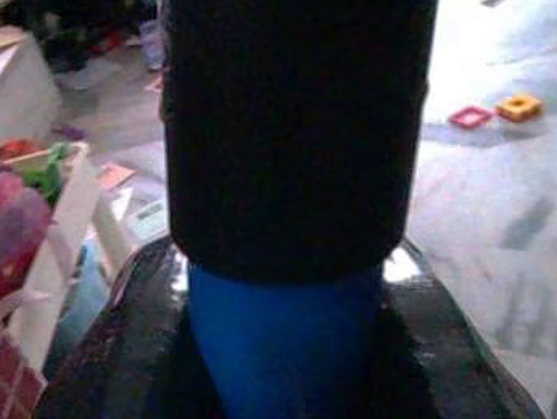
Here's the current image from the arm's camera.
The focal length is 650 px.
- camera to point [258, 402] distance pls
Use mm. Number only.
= 66
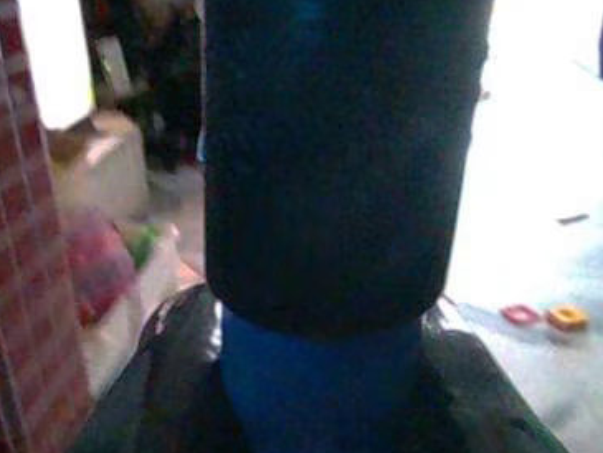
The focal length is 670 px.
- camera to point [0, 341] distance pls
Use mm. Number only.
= 590
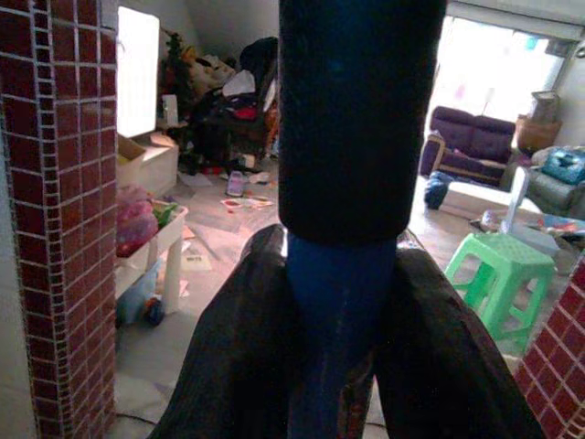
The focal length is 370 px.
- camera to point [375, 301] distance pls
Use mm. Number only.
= 68
